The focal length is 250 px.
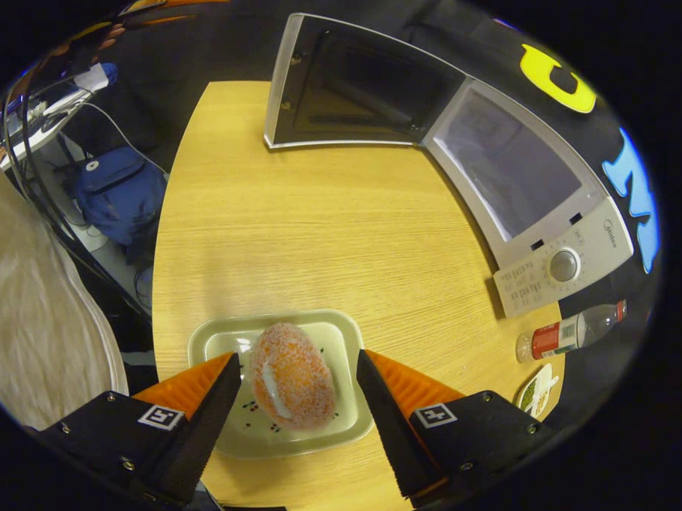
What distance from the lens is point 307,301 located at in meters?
0.22

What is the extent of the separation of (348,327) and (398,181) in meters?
0.27

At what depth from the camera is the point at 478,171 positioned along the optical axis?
0.39 metres

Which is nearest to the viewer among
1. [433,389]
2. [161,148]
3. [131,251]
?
[433,389]

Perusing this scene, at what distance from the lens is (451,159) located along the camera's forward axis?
40.5cm

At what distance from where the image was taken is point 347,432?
0.17m

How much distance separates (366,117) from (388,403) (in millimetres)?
394

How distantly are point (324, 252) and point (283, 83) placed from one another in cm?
22.9

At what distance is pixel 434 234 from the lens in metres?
0.33

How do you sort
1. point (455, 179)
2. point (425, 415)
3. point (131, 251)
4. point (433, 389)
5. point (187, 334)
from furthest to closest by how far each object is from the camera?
point (131, 251) > point (455, 179) > point (187, 334) > point (433, 389) > point (425, 415)

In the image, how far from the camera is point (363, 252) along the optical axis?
0.27 meters

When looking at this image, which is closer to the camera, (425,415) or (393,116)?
(425,415)

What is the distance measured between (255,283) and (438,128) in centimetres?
47.3

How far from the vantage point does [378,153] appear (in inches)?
15.30

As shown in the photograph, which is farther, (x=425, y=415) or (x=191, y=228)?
(x=191, y=228)

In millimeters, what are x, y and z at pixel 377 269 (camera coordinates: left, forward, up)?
(-41, 265, -17)

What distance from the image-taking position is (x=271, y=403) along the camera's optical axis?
0.12m

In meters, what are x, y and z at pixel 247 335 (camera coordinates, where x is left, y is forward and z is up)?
(0.080, 0.187, -0.081)

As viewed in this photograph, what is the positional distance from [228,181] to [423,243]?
267 millimetres

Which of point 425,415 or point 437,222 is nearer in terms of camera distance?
point 425,415

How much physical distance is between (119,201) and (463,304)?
0.90 m

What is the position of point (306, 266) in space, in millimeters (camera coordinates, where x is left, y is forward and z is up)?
(35, 238, -12)

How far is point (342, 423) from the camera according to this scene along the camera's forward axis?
0.568ft
